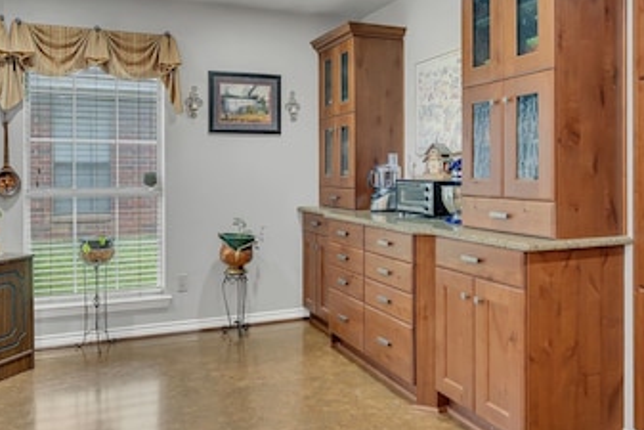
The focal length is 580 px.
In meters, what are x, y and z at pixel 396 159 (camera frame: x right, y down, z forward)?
(0.59, -0.44, 4.55)

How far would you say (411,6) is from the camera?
14.3 feet

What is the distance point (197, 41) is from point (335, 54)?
1.12 meters

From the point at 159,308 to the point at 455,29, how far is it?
10.1 feet

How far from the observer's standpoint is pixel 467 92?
3.10 m

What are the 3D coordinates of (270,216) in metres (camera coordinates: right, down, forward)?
(-0.44, 0.00, 5.01)

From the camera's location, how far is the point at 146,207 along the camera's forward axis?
464 cm

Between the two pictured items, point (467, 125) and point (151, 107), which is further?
point (151, 107)

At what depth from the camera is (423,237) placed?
3.23 meters

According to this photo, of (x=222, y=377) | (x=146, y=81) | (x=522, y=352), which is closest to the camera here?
(x=522, y=352)

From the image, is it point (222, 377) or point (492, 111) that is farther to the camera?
point (222, 377)

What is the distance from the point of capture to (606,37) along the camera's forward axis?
2.62 meters

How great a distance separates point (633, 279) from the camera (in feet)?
8.79

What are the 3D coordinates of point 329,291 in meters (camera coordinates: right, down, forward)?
(0.06, 0.57, 4.45)

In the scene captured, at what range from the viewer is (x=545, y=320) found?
256 centimetres

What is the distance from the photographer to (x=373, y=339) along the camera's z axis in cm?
373

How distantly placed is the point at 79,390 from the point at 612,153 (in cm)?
321

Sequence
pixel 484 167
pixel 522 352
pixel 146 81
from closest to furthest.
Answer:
pixel 522 352, pixel 484 167, pixel 146 81

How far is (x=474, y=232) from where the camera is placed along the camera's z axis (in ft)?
9.46

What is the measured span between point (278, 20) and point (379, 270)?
2497 mm

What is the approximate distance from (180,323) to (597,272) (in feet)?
10.6

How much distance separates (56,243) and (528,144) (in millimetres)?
3451

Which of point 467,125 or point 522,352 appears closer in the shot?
point 522,352
